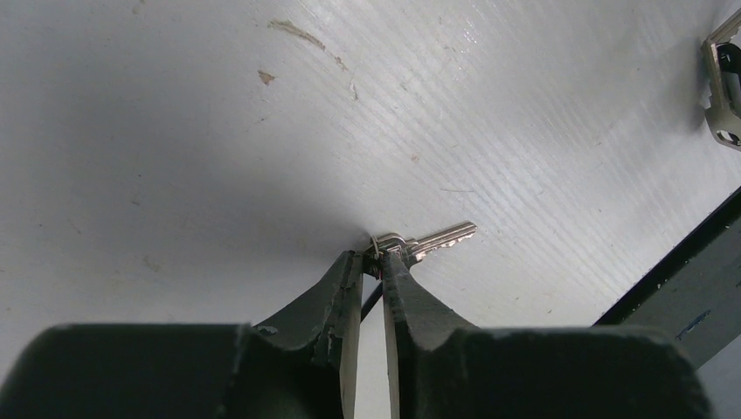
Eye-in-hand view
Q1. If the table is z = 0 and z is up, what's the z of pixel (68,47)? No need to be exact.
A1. ~0.00 m.

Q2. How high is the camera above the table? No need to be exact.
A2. ~0.12 m.

